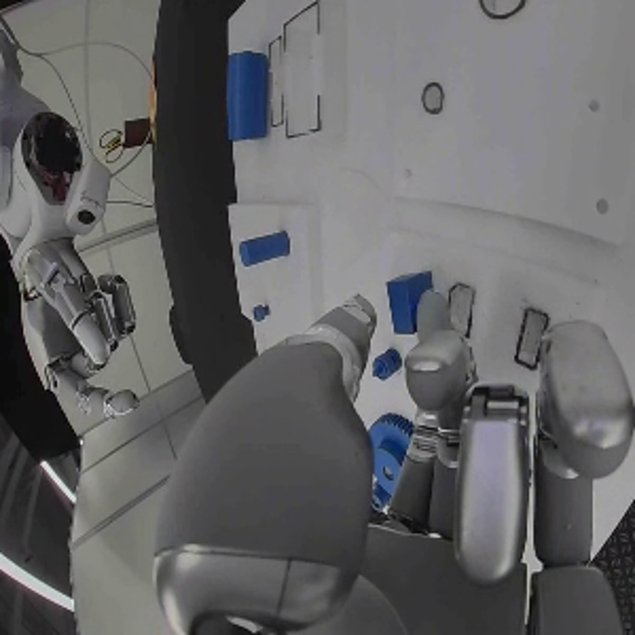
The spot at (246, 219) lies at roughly 282 mm from the camera.
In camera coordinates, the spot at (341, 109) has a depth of 165 mm.
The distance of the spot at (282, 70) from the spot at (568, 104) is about 182 mm.
